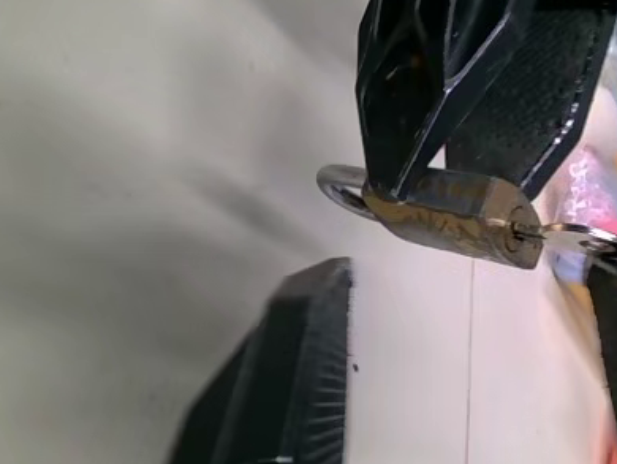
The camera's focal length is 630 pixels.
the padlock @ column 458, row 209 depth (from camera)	9.3 centimetres
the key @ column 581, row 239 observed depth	9.0 centimetres
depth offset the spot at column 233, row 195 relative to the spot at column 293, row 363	11.2 centimetres
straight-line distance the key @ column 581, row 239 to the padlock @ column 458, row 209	1.9 centimetres
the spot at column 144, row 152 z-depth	16.3 centimetres
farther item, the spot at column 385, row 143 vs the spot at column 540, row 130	The spot at column 540, row 130
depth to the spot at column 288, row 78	21.6 centimetres
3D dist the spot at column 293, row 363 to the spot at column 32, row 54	11.1 centimetres
